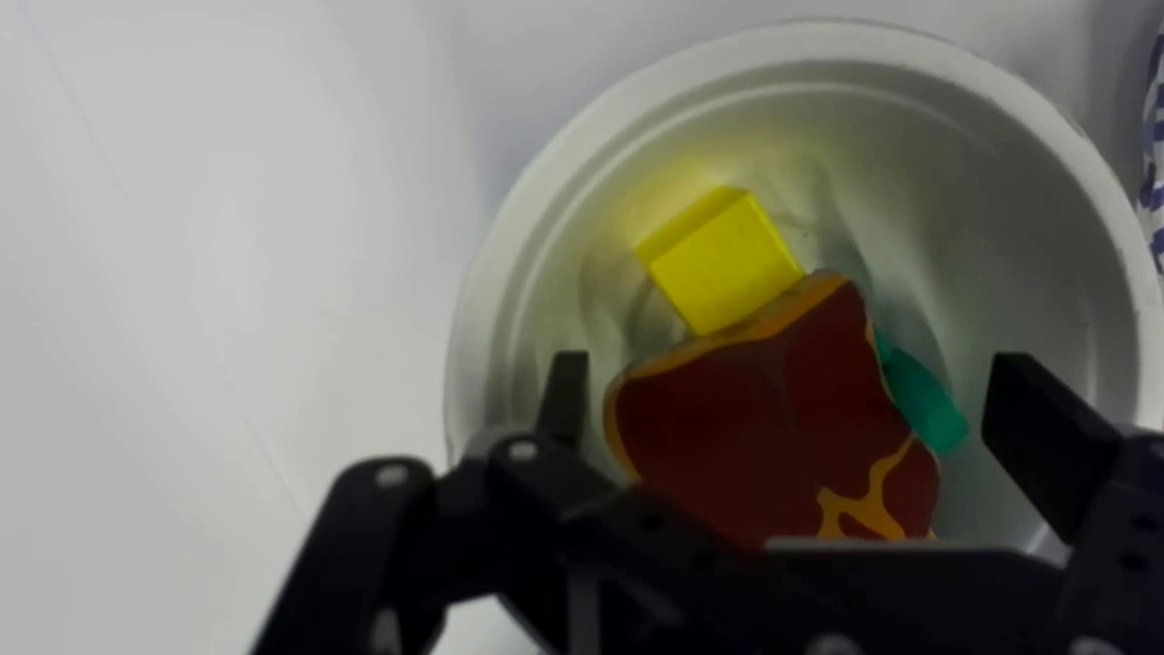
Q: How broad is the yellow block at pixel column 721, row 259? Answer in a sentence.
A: My estimate is 32 millimeters.
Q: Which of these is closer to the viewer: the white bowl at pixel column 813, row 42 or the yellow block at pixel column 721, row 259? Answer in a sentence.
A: That would be the white bowl.
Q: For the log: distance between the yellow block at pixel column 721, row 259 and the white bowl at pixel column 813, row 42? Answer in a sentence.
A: I get 60 millimeters.
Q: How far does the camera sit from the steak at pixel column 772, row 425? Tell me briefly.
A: Around 169 millimeters.
